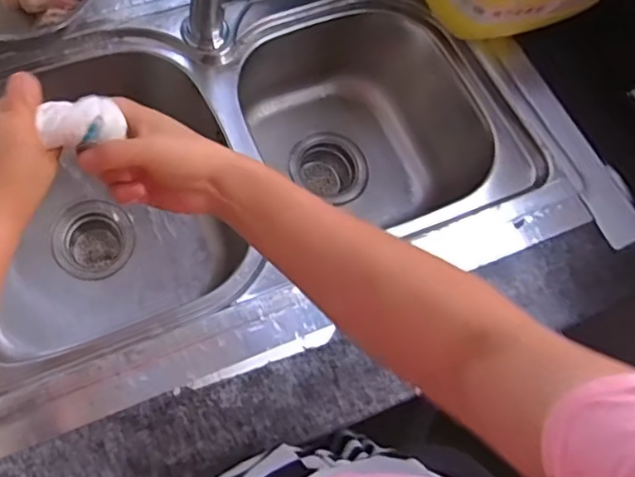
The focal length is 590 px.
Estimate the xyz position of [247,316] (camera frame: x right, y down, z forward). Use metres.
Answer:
(-0.072, 0.072, 0.570)

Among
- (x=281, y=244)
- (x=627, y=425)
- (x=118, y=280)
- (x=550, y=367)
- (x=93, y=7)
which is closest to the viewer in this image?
(x=627, y=425)

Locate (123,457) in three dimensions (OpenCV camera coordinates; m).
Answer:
(-0.171, 0.188, 0.506)

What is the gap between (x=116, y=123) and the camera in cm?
41.8

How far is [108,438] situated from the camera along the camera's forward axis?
19.92 inches

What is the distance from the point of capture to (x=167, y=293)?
0.74 m

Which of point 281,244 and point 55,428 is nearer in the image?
point 281,244

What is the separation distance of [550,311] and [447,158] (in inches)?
10.96

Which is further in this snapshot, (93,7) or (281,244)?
(93,7)

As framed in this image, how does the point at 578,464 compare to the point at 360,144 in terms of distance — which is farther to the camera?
the point at 360,144

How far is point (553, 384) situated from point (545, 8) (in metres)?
0.49

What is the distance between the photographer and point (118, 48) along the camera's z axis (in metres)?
0.64

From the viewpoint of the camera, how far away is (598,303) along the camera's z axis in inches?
26.44

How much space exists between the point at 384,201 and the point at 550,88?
238mm

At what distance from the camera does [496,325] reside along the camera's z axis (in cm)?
38.0

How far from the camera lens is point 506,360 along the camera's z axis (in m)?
0.37

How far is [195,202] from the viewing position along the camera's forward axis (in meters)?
0.44

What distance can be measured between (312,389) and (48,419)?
0.787ft

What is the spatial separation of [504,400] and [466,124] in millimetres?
507

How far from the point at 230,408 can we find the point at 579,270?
38.1cm

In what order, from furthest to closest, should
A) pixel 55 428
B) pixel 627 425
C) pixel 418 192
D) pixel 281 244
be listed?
pixel 418 192, pixel 55 428, pixel 281 244, pixel 627 425

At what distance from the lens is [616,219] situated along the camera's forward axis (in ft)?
2.33

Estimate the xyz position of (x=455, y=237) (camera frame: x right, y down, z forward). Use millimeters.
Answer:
(129, -5, 650)
